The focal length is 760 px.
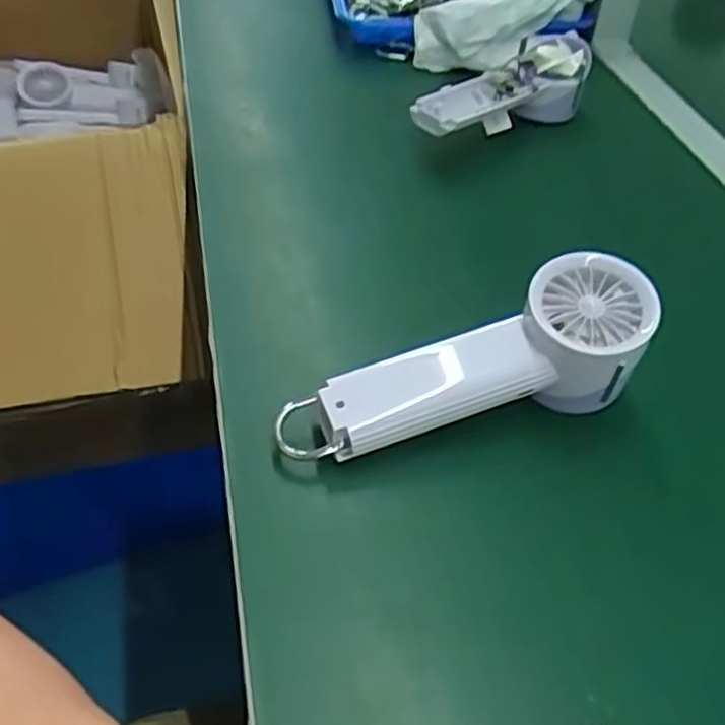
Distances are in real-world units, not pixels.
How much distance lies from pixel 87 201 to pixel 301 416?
328 mm

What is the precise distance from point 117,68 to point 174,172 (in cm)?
48.0

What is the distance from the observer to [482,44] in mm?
677

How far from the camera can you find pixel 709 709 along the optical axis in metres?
0.426

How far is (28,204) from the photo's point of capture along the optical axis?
619mm

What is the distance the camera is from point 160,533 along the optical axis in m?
1.188

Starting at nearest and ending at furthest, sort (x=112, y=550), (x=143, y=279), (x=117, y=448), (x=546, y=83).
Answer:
(x=546, y=83) < (x=143, y=279) < (x=117, y=448) < (x=112, y=550)

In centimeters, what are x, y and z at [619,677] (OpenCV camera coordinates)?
(14.3, 17.6, 42.4)

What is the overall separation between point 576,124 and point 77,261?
0.444 meters

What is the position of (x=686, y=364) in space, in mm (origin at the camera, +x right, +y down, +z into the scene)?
(235, 1, 551)

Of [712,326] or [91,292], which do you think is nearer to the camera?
[712,326]

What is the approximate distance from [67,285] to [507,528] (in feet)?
1.603

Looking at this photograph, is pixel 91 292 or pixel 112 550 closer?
pixel 91 292

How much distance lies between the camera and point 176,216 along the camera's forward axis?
0.623m

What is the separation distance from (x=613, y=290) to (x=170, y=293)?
451mm

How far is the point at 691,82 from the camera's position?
1322mm

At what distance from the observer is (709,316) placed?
554mm

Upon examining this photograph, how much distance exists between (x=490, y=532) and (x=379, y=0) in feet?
1.847

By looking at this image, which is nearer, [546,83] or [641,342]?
[641,342]

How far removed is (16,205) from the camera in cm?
62.2

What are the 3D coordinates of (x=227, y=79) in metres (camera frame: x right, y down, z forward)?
(-0.117, -0.245, 0.659)

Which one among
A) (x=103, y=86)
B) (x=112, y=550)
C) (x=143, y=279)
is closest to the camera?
(x=143, y=279)

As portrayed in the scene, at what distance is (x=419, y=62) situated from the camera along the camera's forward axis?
0.689 metres
